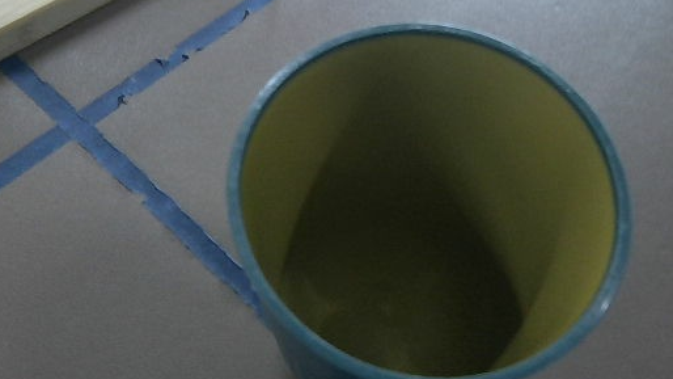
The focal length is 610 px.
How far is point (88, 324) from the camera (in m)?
0.21
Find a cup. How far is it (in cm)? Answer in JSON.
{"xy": [422, 297], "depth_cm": 20.4}
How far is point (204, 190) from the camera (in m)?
0.24
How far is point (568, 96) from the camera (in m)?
0.12
